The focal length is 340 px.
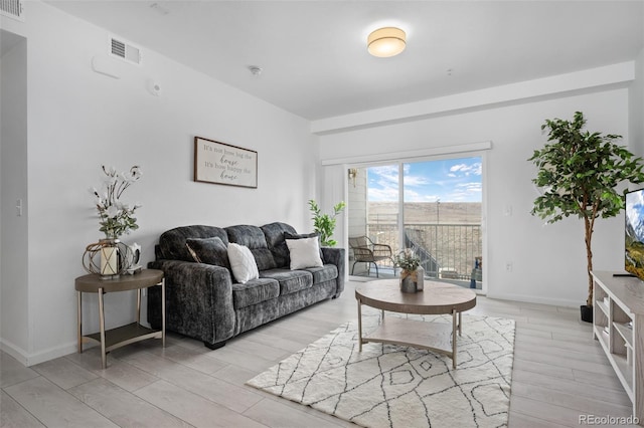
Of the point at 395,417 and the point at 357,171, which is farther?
the point at 357,171

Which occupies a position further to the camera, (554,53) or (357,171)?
(357,171)

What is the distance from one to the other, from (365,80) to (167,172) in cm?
239

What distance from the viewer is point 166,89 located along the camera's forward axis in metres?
3.43

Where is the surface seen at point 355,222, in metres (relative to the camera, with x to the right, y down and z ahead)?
(0.55, 0.14, 5.62)

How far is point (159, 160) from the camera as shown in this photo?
3.36 m

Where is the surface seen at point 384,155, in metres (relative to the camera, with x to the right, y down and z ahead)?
(0.94, -0.88, 5.14)

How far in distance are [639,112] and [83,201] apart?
17.0ft

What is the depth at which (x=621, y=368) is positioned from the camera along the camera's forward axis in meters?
2.07

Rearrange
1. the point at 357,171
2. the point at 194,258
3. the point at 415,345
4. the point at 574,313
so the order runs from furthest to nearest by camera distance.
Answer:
1. the point at 357,171
2. the point at 574,313
3. the point at 194,258
4. the point at 415,345

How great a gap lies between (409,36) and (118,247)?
2961 mm

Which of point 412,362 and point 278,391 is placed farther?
point 412,362

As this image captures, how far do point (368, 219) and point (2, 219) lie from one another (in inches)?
170

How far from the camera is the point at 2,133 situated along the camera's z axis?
273 cm

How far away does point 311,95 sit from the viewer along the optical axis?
447 centimetres

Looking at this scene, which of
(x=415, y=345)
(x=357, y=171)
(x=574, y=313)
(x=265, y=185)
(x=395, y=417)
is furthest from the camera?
(x=357, y=171)

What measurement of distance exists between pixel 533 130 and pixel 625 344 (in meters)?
2.74

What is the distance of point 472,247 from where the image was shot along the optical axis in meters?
4.81

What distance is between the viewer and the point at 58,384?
2178 mm

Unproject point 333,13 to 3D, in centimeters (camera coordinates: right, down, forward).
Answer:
(9, -155, 266)

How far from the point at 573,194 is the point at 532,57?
140cm

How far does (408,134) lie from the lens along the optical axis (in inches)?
197

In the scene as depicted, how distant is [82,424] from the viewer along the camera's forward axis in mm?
1760
